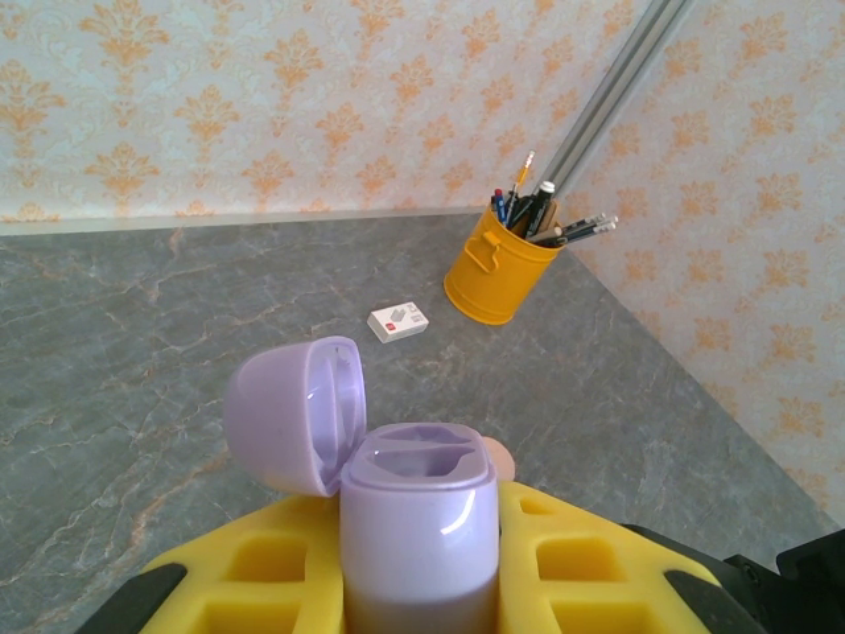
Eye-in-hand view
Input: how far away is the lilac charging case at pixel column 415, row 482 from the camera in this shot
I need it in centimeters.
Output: 6.0 centimeters
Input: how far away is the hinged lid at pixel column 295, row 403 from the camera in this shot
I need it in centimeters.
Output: 6.3 centimeters
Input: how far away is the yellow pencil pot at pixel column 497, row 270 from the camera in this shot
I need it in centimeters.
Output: 53.3 centimeters
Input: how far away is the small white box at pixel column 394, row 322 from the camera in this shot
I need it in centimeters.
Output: 50.4 centimeters
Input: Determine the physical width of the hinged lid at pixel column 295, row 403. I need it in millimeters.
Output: 19 millimeters
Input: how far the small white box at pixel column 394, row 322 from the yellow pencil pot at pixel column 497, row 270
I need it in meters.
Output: 0.121 meters
